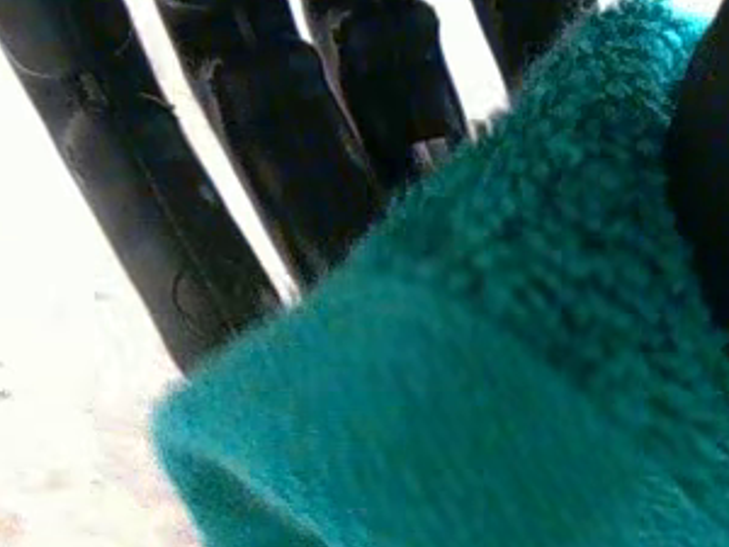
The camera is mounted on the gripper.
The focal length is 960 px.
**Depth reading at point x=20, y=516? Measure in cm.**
About 62.5 centimetres.

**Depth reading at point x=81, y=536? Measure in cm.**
About 62.9 centimetres.

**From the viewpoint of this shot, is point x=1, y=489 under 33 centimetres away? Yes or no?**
No.

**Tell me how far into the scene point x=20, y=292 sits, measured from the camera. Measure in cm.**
About 67.1 centimetres.

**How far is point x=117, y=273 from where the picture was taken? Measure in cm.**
About 69.2 centimetres.

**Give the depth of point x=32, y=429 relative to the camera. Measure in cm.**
About 64.3 centimetres.

